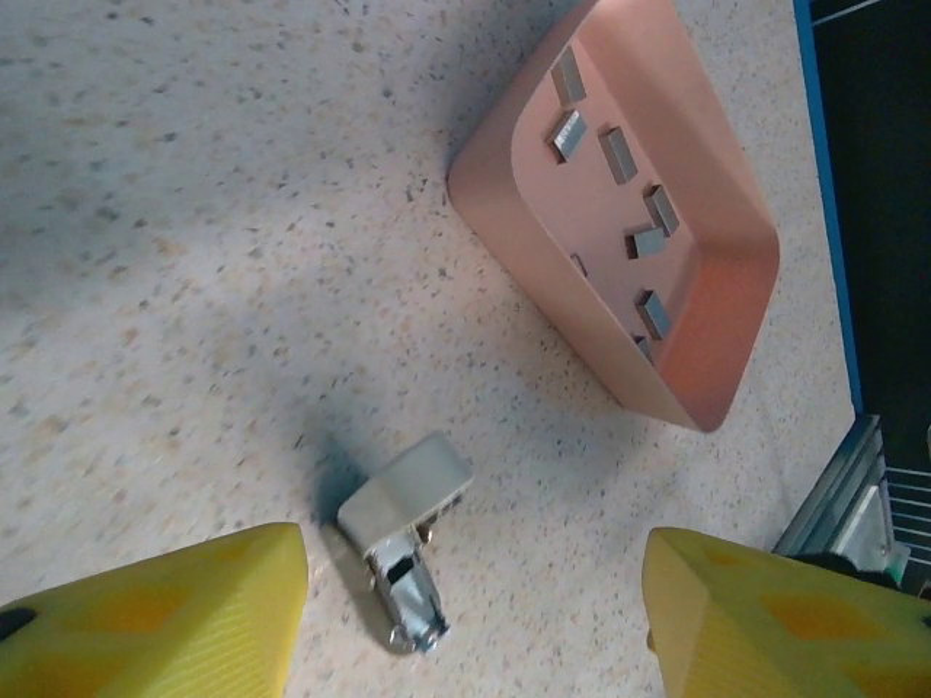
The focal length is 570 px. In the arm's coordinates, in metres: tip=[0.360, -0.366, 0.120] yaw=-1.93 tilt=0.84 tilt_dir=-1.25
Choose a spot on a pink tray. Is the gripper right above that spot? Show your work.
Pink tray: at (502, 218)
Where the gripper would land: (248, 463)
Error right in the image ≈ 0.079 m
Error up in the image ≈ 0.082 m
Image right, in the arm's axes = (cos(yaw), sin(yaw)) = (cos(-1.93), sin(-1.93)) = (-0.352, -0.936)
Image up, in the arm's axes = (-sin(yaw), cos(yaw)) = (0.936, -0.352)
Move = error right · image right + error up · image up = 0.079 · (-0.352, -0.936) + 0.082 · (0.936, -0.352) = (0.049, -0.103) m
New position = tip + move = (0.360, -0.366) + (0.049, -0.103) = (0.409, -0.469) m
Length of the move = √(0.049² + (-0.103)²) = 0.114 m
Lined up (within 0.02 m)? 0.114 ≥ 0.02, so no
